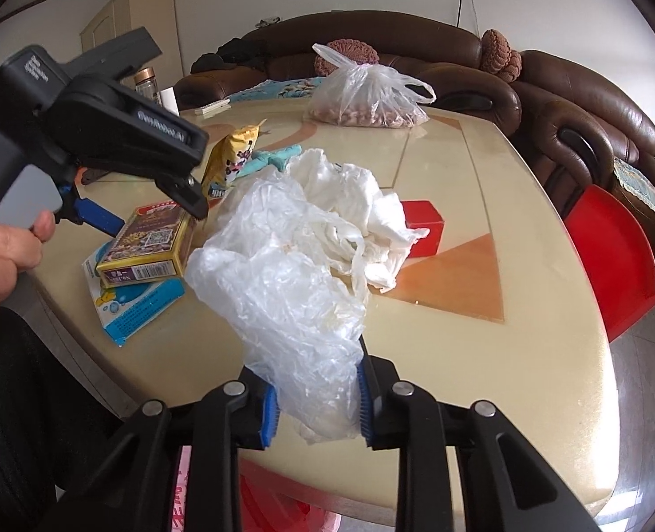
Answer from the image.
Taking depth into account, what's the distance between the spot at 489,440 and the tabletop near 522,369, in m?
0.104 meters
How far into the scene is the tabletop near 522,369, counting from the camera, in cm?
12.3 centimeters
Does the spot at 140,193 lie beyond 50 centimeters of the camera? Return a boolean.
False
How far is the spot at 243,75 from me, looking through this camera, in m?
1.317 meters
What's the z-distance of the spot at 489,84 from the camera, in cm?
72.7 centimeters
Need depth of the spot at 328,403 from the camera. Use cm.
7.9 centimeters
